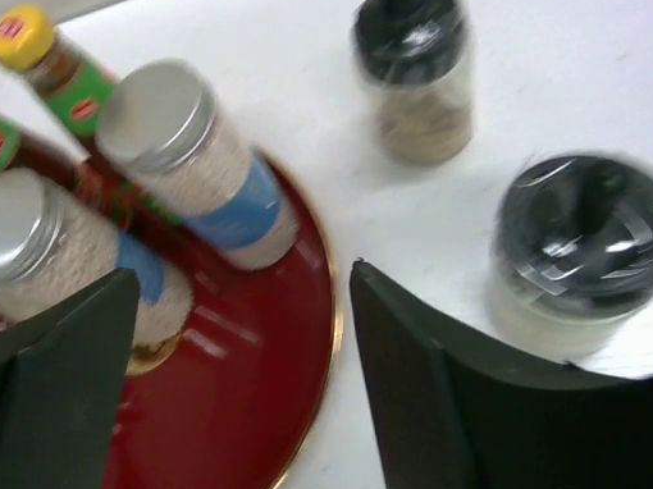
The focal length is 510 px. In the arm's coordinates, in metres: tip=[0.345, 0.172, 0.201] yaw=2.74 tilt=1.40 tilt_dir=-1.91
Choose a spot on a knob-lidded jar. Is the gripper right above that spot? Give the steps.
Knob-lidded jar: pixel (411, 60)
Where the gripper would land: (367, 384)
Gap right in the image ≈ 0.060 m
Gap up in the image ≈ 0.134 m
Image right, in the arm's axes = (cos(yaw), sin(yaw)) = (cos(2.74), sin(2.74)) = (-0.920, 0.391)
Image up, in the arm's axes = (-sin(yaw), cos(yaw)) = (-0.391, -0.920)
Move = gap right × image right + gap up × image up = 0.060 × (-0.920, 0.391) + 0.134 × (-0.391, -0.920) = (-0.108, -0.100) m
Goal = tip + move = (0.345, 0.172) + (-0.108, -0.100) = (0.237, 0.072) m
Distance to move = √((-0.108)² + (-0.100)²) = 0.147 m
Lined up (within 0.02 m)? 0.147 ≥ 0.02, so no
